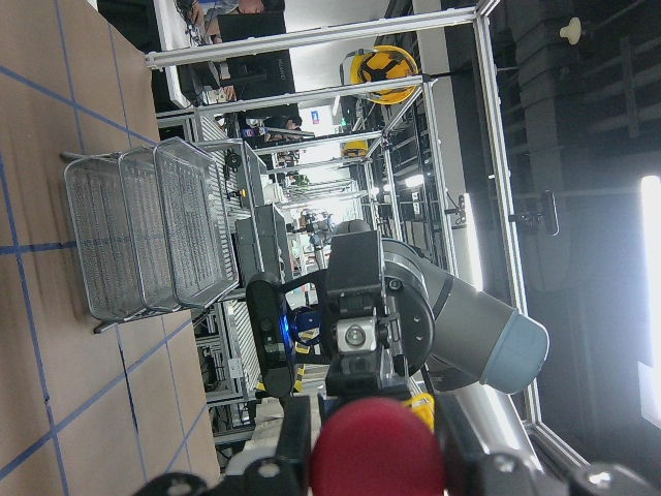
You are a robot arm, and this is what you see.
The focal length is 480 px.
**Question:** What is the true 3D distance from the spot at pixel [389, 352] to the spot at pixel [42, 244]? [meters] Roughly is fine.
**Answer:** Around 0.61 m.

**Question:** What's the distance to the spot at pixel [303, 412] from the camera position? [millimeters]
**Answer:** It's roughly 143 mm from the lens.

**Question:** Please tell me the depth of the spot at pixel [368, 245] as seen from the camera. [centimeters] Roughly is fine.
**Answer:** The camera is 25 cm from the spot at pixel [368, 245].

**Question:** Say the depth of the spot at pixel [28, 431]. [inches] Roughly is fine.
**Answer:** Around 22 in.

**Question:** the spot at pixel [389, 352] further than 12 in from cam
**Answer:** no

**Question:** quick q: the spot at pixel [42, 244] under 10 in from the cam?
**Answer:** no

